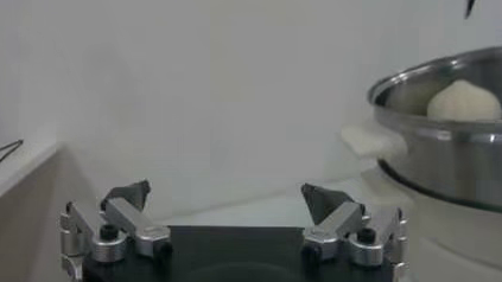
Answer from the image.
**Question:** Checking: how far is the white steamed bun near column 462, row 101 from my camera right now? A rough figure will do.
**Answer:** Somewhere near 45 cm.

